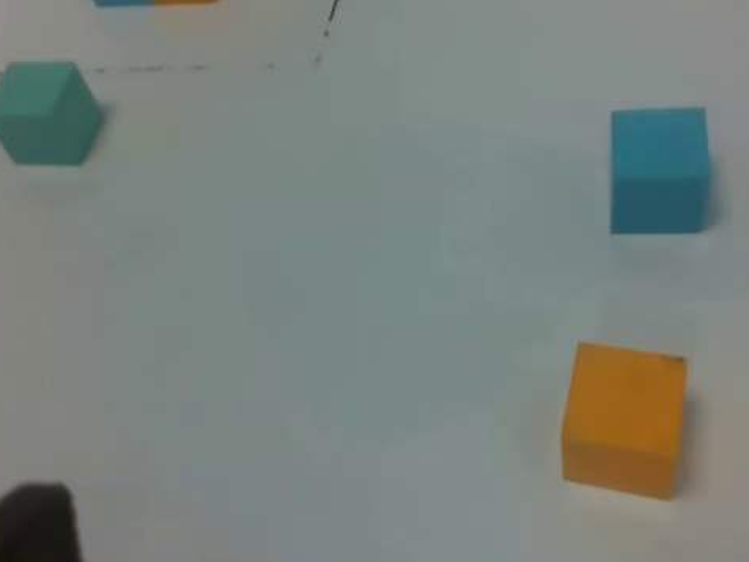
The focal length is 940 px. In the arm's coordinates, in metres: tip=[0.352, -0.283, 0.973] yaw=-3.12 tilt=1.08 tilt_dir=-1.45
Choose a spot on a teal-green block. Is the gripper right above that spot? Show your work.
Teal-green block: at (43, 114)
Where the gripper would land: below the image
Error right in the image ~ -0.217 m
Error up in the image ~ 0.335 m
Image right, in the arm's axes = (cos(yaw), sin(yaw)) = (cos(-3.12), sin(-3.12)) = (-1.000, -0.022)
Image up, in the arm's axes = (-sin(yaw), cos(yaw)) = (0.022, -1.000)
Move = error right * image right + error up * image up = -0.217 * (-1.000, -0.022) + 0.335 * (0.022, -1.000) = (0.224, -0.330) m
Target = tip + move = (0.352, -0.283) + (0.224, -0.330) = (0.576, -0.613) m
Length of the move = sqrt(0.224**2 + (-0.330)**2) = 0.399 m
Lined up (within 0.02 m)? 0.399 >= 0.02, so no
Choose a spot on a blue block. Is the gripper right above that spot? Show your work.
Blue block: at (661, 172)
Where the gripper would land: below the image
Error right in the image ~ 0.084 m
Error up in the image ~ 0.239 m
Image right, in the arm's axes = (cos(yaw), sin(yaw)) = (cos(-3.12), sin(-3.12)) = (-1.000, -0.022)
Image up, in the arm's axes = (-sin(yaw), cos(yaw)) = (0.022, -1.000)
Move = error right * image right + error up * image up = 0.084 * (-1.000, -0.022) + 0.239 * (0.022, -1.000) = (-0.079, -0.241) m
Target = tip + move = (0.352, -0.283) + (-0.079, -0.241) = (0.273, -0.524) m
Length of the move = sqrt((-0.079)**2 + (-0.241)**2) = 0.254 m
Lined up (within 0.02 m)? 0.254 >= 0.02, so no
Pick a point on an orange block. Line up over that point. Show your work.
Orange block: at (627, 394)
Where the gripper would land: below the image
Error right in the image ~ 0.053 m
Error up in the image ~ 0.136 m
Image right, in the arm's axes = (cos(yaw), sin(yaw)) = (cos(-3.12), sin(-3.12)) = (-1.000, -0.022)
Image up, in the arm's axes = (-sin(yaw), cos(yaw)) = (0.022, -1.000)
Move = error right * image right + error up * image up = 0.053 * (-1.000, -0.022) + 0.136 * (0.022, -1.000) = (-0.050, -0.137) m
Target = tip + move = (0.352, -0.283) + (-0.050, -0.137) = (0.302, -0.420) m
Length of the move = sqrt((-0.050)**2 + (-0.137)**2) = 0.146 m
Already lined up (within 0.02 m)? 0.146 >= 0.02, so no
